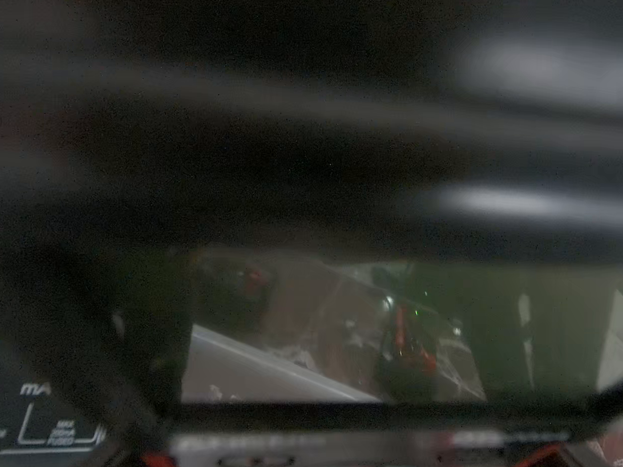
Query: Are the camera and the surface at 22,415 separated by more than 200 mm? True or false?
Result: False
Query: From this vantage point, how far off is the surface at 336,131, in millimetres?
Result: I'd say 39 mm.
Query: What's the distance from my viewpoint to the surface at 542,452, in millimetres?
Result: Somewhere near 65 mm.
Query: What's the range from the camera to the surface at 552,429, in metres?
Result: It's 0.059 m away.
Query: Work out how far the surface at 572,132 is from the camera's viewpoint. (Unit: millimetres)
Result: 36 mm from the camera.
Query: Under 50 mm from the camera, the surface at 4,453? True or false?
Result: False
